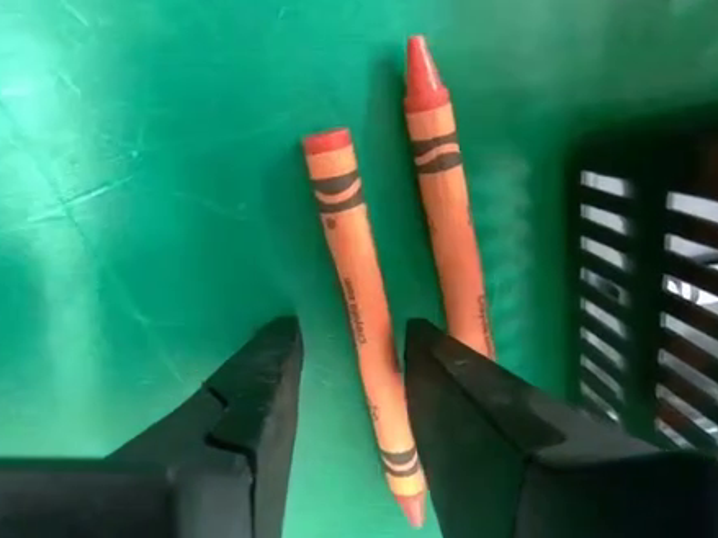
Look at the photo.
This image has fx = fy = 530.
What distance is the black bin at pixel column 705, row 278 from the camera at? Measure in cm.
roughly 8cm
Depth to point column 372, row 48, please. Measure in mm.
roughly 95mm
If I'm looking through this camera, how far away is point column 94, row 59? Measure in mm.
roughly 80mm
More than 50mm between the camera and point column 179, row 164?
yes
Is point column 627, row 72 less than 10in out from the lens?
yes
